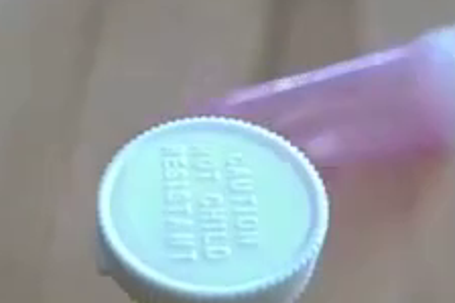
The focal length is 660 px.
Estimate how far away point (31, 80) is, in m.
0.209
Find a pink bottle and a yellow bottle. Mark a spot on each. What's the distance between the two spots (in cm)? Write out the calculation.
Pink bottle: at (393, 104), depth ≈ 14.9 cm
Yellow bottle: at (212, 198), depth ≈ 7.6 cm
Gap across the image ≈ 5.5 cm
Depth gap = 14.9 − 7.6 = 7.3 cm
Distance = √(gap across the image² + depth gap²) = √(5.5² + 7.3²) = 9.1 cm
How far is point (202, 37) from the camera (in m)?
0.200
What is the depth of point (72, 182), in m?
0.180
